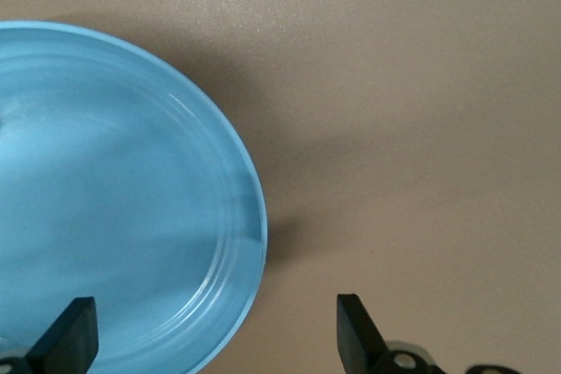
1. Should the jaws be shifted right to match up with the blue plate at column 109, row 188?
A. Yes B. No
B.
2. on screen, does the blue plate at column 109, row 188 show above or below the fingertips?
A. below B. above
B.
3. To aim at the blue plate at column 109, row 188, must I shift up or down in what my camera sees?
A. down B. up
B.
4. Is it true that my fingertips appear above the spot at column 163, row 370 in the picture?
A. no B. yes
B.
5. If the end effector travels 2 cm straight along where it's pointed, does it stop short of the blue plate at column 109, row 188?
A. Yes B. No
A.
